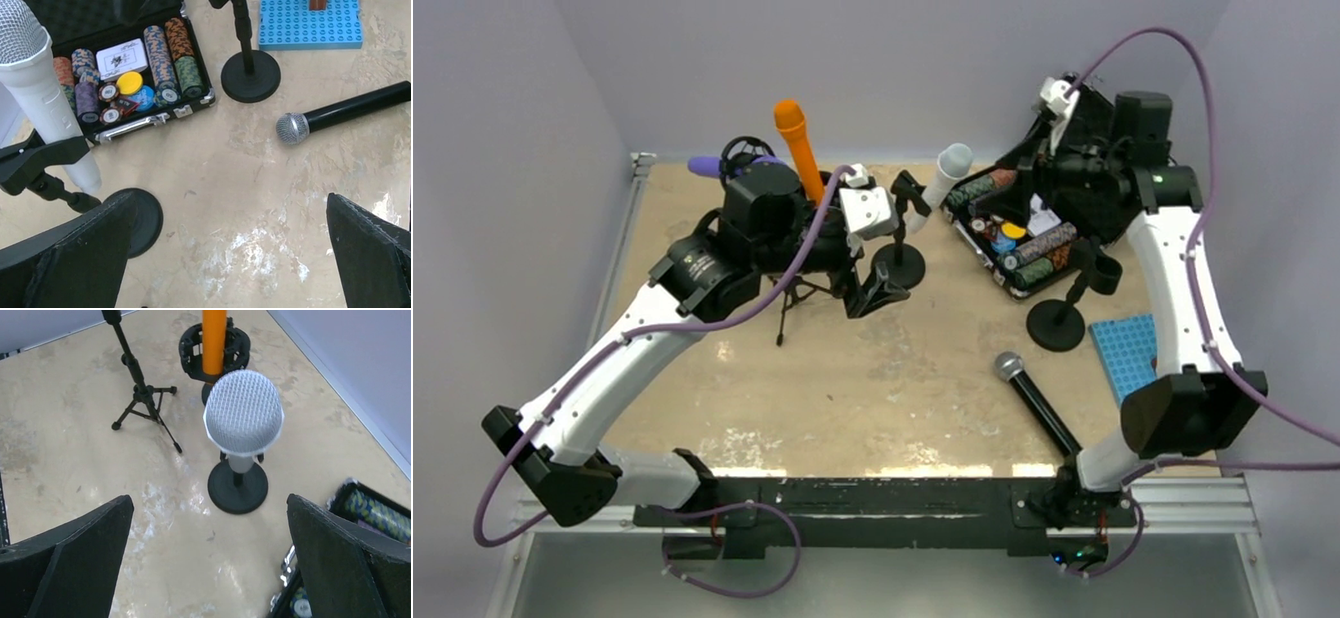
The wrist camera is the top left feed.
Which way is the white microphone near x=28, y=84 from the fingertips, left or right, and how far?
Options: left 15.3 cm | right 15.3 cm
left 15.3 cm
Determine if the end effector, advanced 20 cm along its pointing direction, would still be short of the white microphone near x=28, y=84.
Options: Yes | No
No
